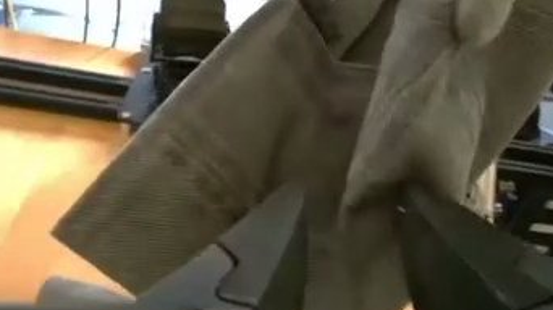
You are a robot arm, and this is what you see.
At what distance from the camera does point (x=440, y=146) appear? 10.8 centimetres
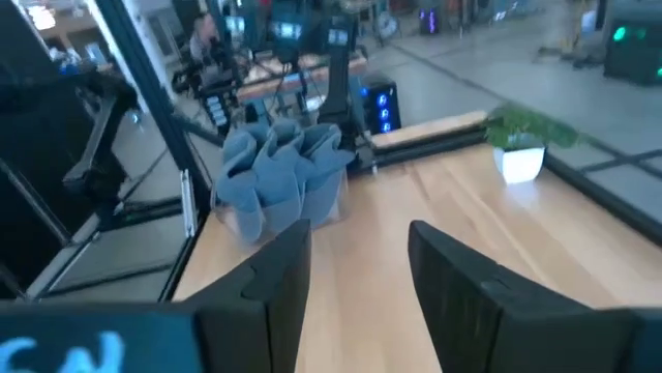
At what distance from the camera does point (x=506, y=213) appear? 55.5 centimetres
